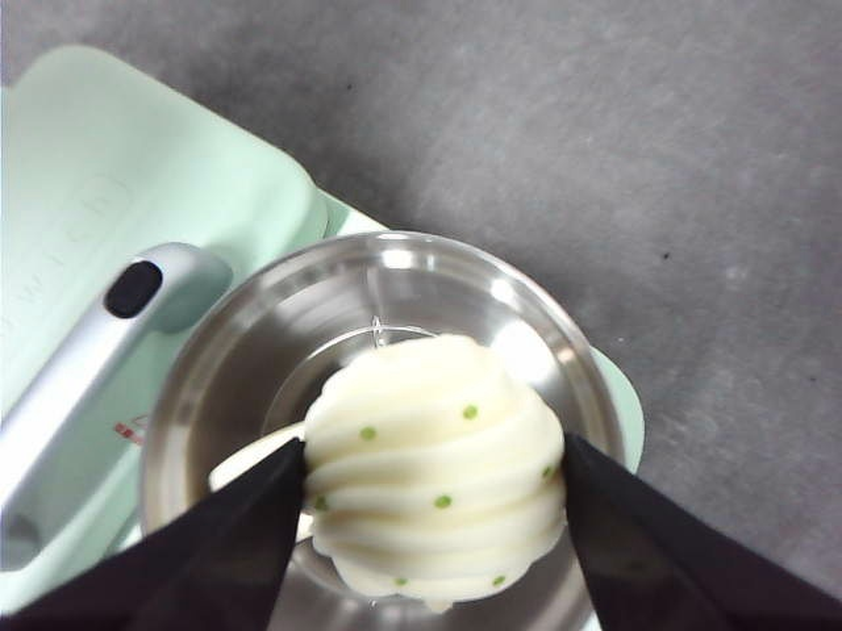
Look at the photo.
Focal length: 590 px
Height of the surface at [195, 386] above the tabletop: 13.2 cm.
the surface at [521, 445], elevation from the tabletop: 22.9 cm.
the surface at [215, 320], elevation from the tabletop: 14.4 cm.
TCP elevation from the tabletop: 20.9 cm.
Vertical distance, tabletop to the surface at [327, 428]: 22.6 cm.
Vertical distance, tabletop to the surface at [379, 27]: 0.0 cm.
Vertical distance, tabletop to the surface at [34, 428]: 12.5 cm.
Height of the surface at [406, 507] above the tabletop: 23.1 cm.
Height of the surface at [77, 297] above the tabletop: 9.0 cm.
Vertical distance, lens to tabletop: 33.6 cm.
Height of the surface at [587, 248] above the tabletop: 0.0 cm.
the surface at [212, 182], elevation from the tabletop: 8.9 cm.
